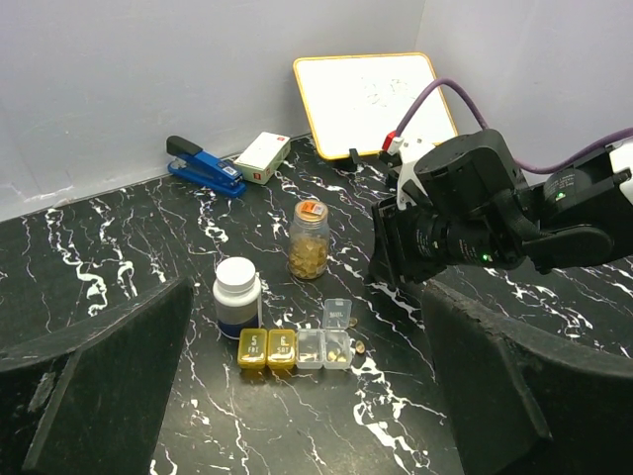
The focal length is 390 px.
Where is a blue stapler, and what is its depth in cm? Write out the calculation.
Location: (194, 165)
Edge pixels: (166, 150), (245, 189)
Apparent size = √((245 − 166)² + (189 − 150)²) = 88 px
Actual size ≈ 15.0 cm
Depth = focal length × actual size ÷ apparent size = 390 × 15.0 ÷ 88 = 66.5 cm
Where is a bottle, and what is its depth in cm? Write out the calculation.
Location: (235, 286)
Edge pixels: (215, 299), (260, 296)
Apparent size = √((260 − 215)² + (299 − 296)²) = 45 px
Actual size ≈ 4.6 cm
Depth = focal length × actual size ÷ apparent size = 390 × 4.6 ÷ 45 = 39.9 cm
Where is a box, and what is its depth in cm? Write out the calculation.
Location: (269, 150)
Edge pixels: (251, 143), (276, 167)
Apparent size = √((276 − 251)² + (167 − 143)²) = 35 px
Actual size ≈ 6.3 cm
Depth = focal length × actual size ÷ apparent size = 390 × 6.3 ÷ 35 = 70.2 cm
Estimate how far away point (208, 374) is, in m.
0.397
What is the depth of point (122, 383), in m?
0.097
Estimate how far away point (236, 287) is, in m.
0.378
